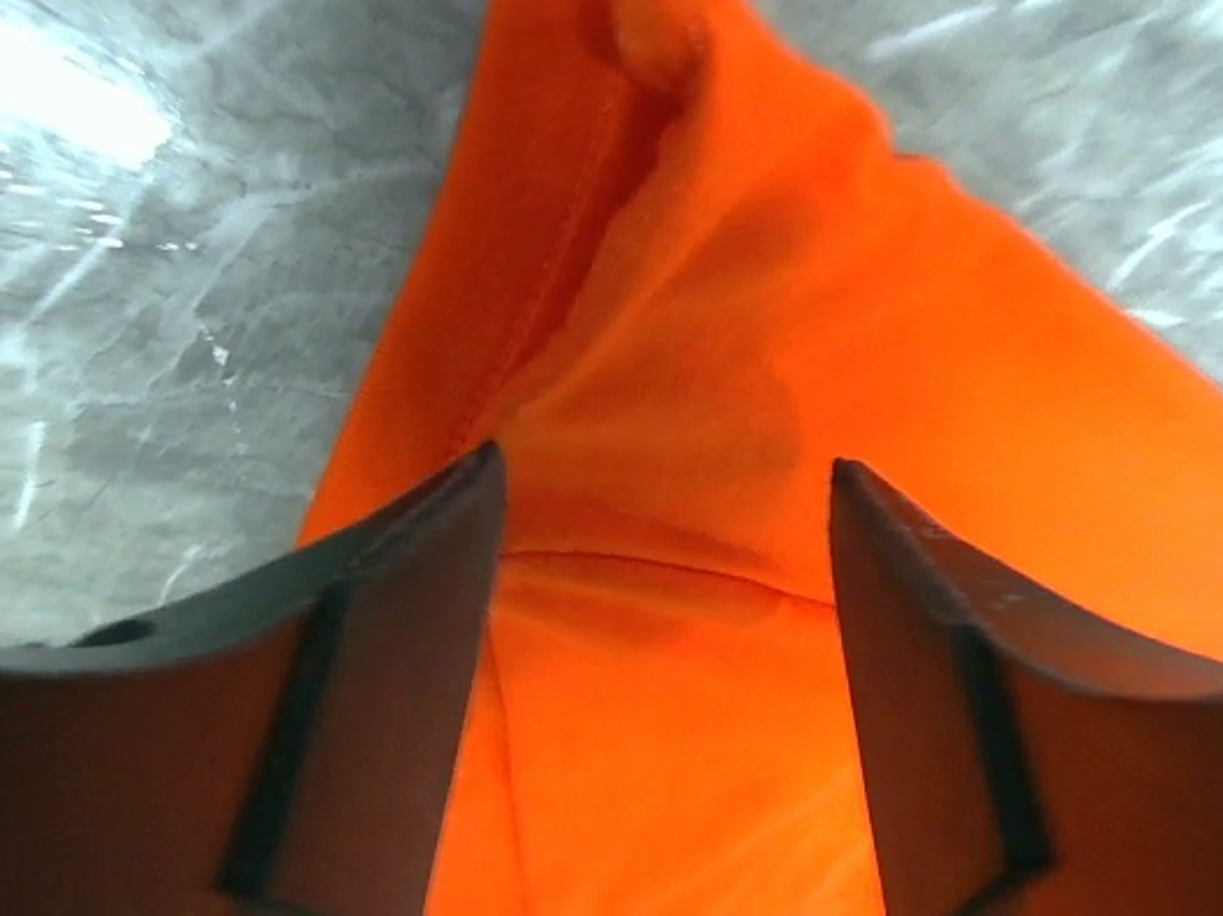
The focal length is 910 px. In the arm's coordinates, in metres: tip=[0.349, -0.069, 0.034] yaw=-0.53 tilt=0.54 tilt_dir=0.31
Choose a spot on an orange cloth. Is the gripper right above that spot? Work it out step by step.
Orange cloth: at (690, 285)
Going straight down, the gripper lands at: (631, 422)
Error right in the image ≈ 0.011 m
Error up in the image ≈ 0.025 m
Image right, in the arm's axes = (cos(yaw), sin(yaw)) = (cos(-0.53), sin(-0.53)) = (0.863, -0.506)
Image up, in the arm's axes = (-sin(yaw), cos(yaw)) = (0.506, 0.863)
Move = error right × image right + error up × image up = 0.011 × (0.863, -0.506) + 0.025 × (0.506, 0.863) = (0.022, 0.016) m
Target = tip + move = (0.349, -0.069) + (0.022, 0.016) = (0.371, -0.053) m
Distance to move = √(0.022² + 0.016²) = 0.027 m
Lined up (within 0.02 m)? 0.027 ≥ 0.02, so no
